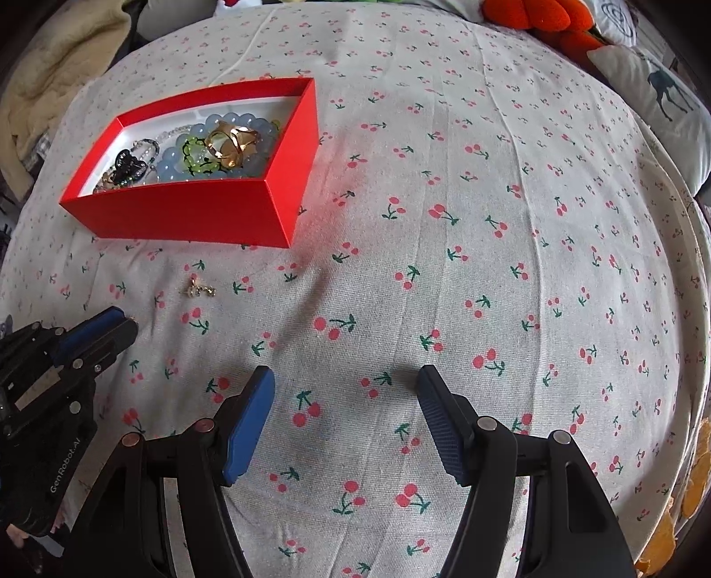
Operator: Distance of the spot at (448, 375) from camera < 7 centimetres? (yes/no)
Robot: No.
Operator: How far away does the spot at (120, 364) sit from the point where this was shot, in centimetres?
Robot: About 12.3 centimetres.
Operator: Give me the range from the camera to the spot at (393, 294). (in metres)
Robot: About 0.132 metres.
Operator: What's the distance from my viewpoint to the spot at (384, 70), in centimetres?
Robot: About 20.5 centimetres.
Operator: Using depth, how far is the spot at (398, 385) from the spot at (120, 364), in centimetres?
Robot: About 16.6 centimetres.
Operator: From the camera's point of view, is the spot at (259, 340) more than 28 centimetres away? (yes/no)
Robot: No.
